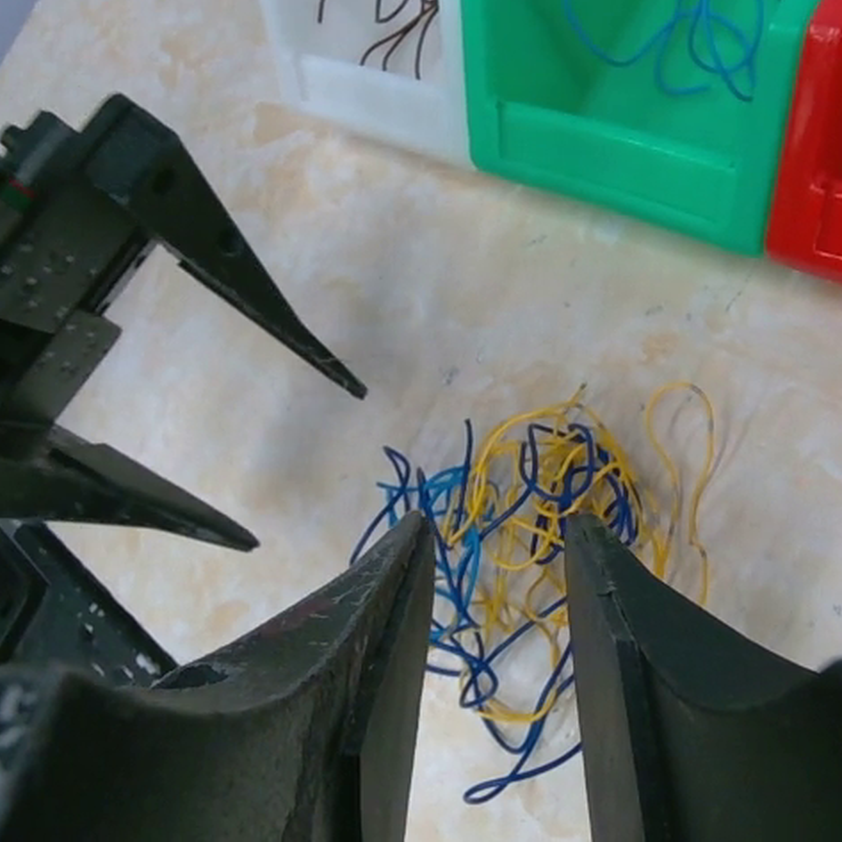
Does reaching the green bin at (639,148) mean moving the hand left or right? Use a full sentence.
From the hand's current position, the green bin at (639,148) is to the right.
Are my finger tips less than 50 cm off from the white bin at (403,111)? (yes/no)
yes
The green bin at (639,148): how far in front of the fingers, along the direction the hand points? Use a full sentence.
Depth-wise, along the approach, the green bin at (639,148) lies in front of the fingers by 5.7 in.
